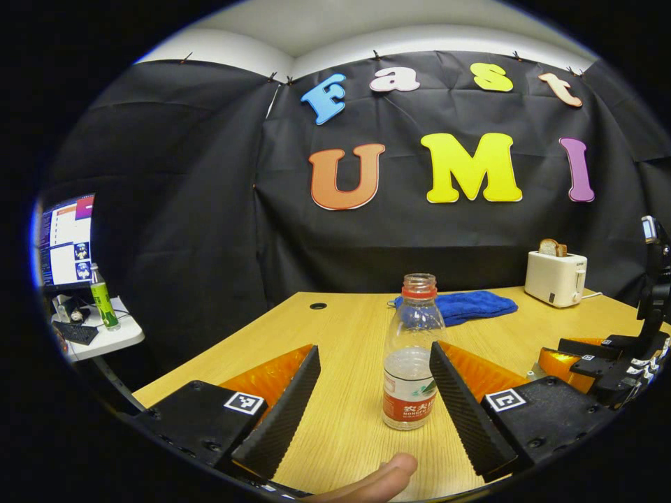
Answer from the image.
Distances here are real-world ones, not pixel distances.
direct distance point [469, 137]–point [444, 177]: 20.4 centimeters
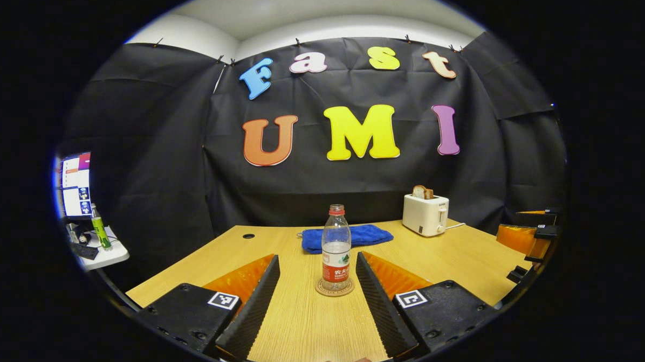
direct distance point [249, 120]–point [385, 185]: 76.8 centimeters
